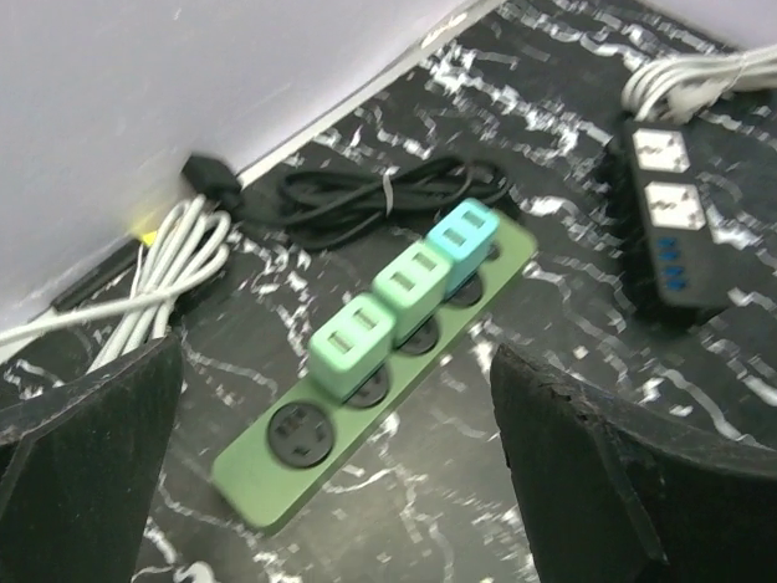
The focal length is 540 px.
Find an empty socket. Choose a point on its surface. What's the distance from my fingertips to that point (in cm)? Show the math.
Where the fingertips would meet: pixel (332, 354), depth ≈ 14.9 cm
Empty socket: pixel (302, 434), depth ≈ 28.2 cm
Forward = object depth - fingertip depth = 28.2 - 14.9 = 13.3 cm
Right of the fingertips ≈ -1.8 cm
Down from the fingertips ≈ 5.8 cm
Total distance = sqrt(forward^2 + right^2 + down^2) = sqrt(13.3^2 + (-1.8)^2 + 5.8^2) = 14.6 cm
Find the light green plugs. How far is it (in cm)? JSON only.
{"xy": [352, 341], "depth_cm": 26.0}
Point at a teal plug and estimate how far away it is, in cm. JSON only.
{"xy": [463, 238], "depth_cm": 29.7}
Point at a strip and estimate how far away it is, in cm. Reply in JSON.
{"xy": [252, 482], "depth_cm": 27.0}
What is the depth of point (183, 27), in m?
0.31
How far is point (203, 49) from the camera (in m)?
0.33
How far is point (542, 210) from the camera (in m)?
0.41
